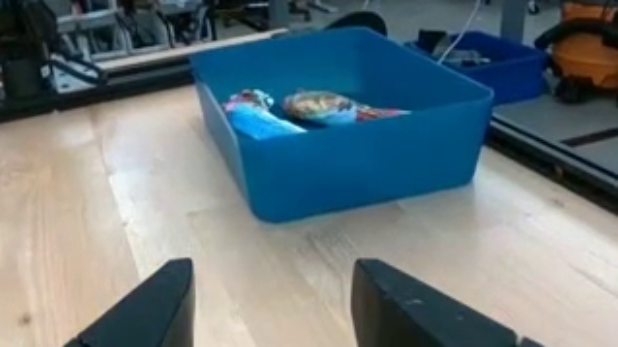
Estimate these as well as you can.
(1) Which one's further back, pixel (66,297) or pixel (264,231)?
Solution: pixel (264,231)
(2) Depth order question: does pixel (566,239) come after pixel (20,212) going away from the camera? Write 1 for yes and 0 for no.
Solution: 0
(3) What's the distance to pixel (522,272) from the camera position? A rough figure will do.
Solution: approx. 39 cm
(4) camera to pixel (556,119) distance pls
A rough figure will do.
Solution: approx. 261 cm
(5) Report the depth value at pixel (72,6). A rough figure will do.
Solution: approx. 202 cm
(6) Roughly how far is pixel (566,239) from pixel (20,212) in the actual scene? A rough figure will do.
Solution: approx. 40 cm
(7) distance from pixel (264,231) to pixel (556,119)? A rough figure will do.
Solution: approx. 240 cm
